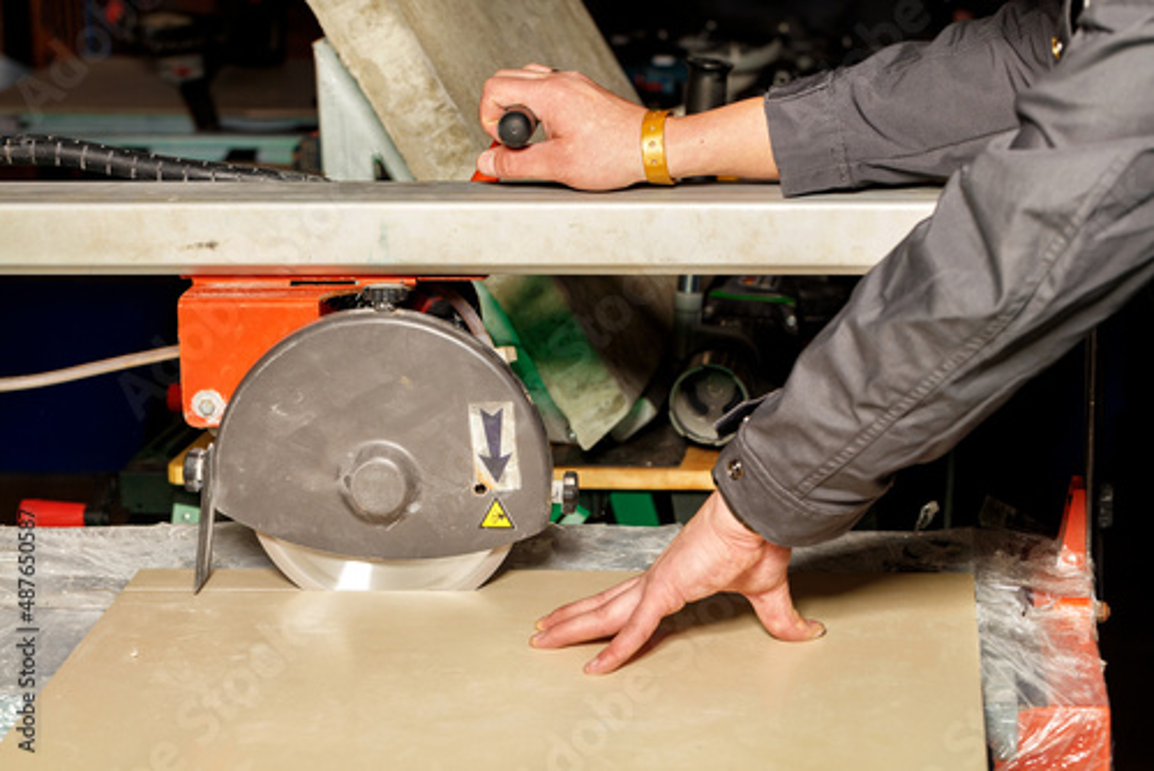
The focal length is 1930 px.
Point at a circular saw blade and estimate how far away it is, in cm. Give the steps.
Position in the image: (379, 569)
Endpoints: (273, 562), (492, 573)
Span in pixels = sqrt((492 - 273)^2 + (573 - 562)^2) = 219 px
Physical span ≈ 16.4 cm
Depth = focal length * physical span / span in pixels = 1930 * 16.4 / 219 = 144.5 cm
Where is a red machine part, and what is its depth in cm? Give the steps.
Position in the image: (248, 328)
Endpoints: (181, 368), (460, 278)
Span in pixels = sqrt((460 - 181)^2 + (368 - 278)^2) = 293 px
Physical span ≈ 20.7 cm
Depth = focal length * physical span / span in pixels = 1930 * 20.7 / 293 = 136.4 cm
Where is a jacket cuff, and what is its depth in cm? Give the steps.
Position in the image: (806, 137)
Endpoints: (799, 79), (818, 190)
Span in pixels = sqrt((818 - 799)^2 + (190 - 79)^2) = 113 px
Physical span ≈ 8.1 cm
Depth = focal length * physical span / span in pixels = 1930 * 8.1 / 113 = 138.3 cm
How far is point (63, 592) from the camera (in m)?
1.482
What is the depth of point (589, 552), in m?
1.542
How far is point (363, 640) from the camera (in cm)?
137.3
